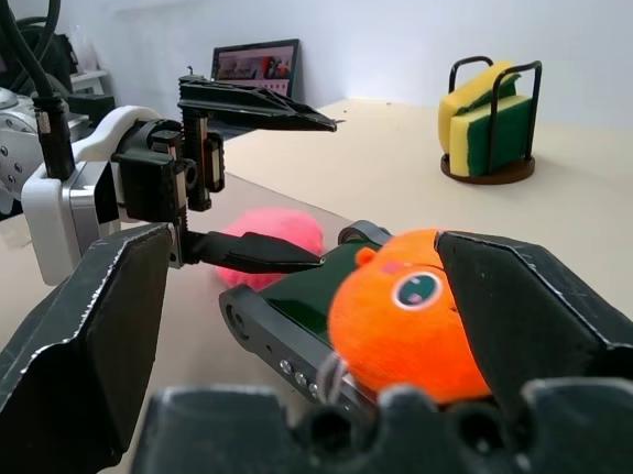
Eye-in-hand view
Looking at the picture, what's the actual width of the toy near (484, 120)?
10.4 cm
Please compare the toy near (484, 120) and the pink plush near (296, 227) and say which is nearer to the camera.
the pink plush
